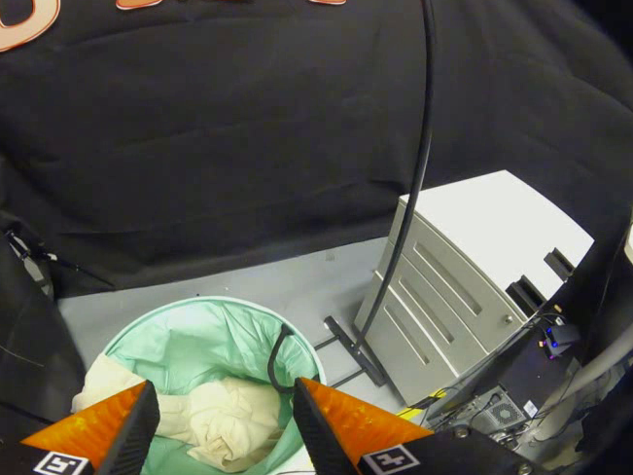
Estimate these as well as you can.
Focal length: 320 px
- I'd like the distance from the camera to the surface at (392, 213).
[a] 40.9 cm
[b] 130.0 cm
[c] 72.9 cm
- b
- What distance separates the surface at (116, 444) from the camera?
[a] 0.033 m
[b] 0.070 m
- b
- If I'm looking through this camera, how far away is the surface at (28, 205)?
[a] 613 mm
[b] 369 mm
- a
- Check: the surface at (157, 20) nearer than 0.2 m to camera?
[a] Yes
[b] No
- b
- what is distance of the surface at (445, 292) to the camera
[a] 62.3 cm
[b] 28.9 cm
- a
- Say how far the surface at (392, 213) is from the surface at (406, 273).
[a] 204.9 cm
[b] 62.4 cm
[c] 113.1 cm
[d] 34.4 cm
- b
